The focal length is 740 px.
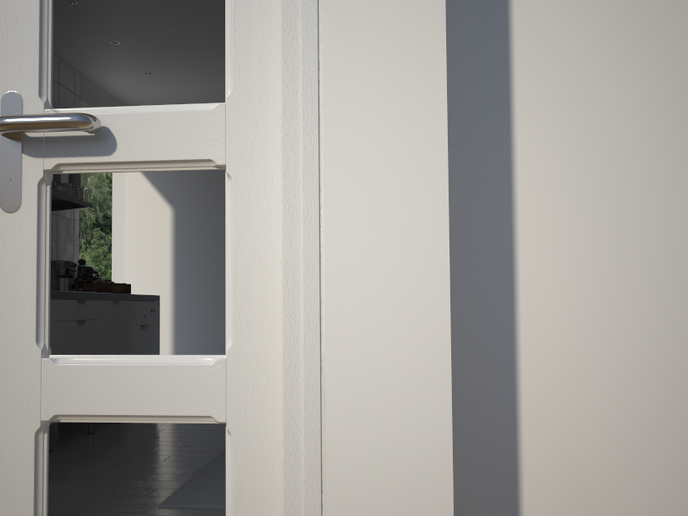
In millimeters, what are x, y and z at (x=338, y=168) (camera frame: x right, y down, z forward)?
(-8, -145, 1200)

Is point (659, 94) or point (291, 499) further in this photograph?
point (659, 94)

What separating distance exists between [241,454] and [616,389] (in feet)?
2.24

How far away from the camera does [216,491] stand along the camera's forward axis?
2.94 m

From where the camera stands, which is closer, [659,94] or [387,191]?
[387,191]

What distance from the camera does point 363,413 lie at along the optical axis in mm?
1173

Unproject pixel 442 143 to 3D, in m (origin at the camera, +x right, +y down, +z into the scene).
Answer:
(0.16, -0.18, 1.19)

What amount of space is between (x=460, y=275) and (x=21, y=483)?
2.84ft

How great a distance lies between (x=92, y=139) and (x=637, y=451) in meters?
1.12

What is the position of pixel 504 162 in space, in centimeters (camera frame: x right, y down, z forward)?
(30, -18, 139)

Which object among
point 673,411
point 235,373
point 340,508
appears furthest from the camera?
point 673,411

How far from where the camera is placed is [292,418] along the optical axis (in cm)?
118

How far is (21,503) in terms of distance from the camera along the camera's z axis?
1257mm

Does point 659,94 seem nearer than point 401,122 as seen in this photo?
No

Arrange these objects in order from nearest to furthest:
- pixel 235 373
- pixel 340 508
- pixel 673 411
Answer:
pixel 340 508, pixel 235 373, pixel 673 411

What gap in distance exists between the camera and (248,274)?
126 centimetres

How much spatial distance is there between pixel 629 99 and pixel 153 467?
2.79m

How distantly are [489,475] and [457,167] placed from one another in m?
0.57

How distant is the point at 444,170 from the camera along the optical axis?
3.90 feet

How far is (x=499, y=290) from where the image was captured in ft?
4.51

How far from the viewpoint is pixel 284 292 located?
1196 mm

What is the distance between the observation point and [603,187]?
1.38 meters

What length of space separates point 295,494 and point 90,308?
3.37 m
